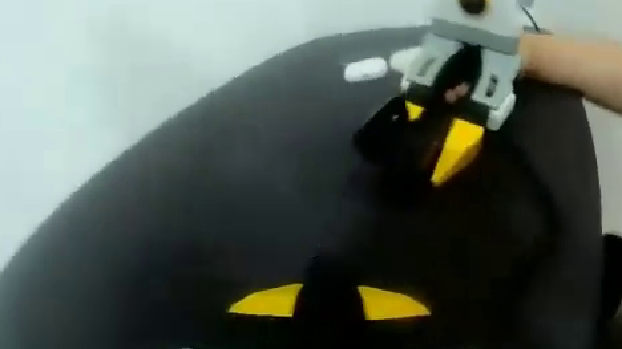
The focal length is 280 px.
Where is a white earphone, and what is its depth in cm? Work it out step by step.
Pixel: (364, 72)
Edge pixels: (342, 74), (387, 65)
Size in pixels = √((387 - 342)² + (74 - 65)²) = 46 px
True size ≈ 6.2 cm
Depth = focal length · true size / size in pixels = 280 · 6.2 / 46 = 37.7 cm
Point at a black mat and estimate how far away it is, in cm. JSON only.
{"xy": [201, 216], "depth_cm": 21.5}
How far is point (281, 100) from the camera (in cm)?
39.8
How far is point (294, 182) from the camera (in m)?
0.221
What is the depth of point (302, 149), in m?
0.261
